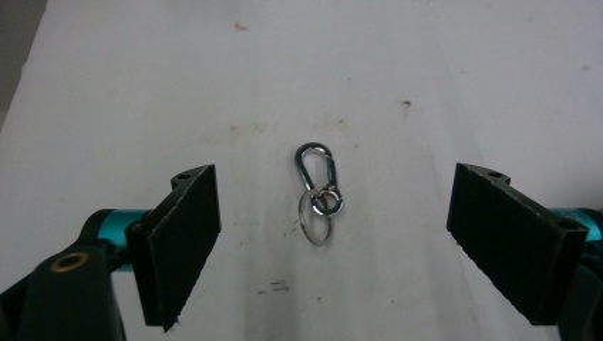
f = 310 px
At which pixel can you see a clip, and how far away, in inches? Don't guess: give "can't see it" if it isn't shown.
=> (317, 191), 7.1 in
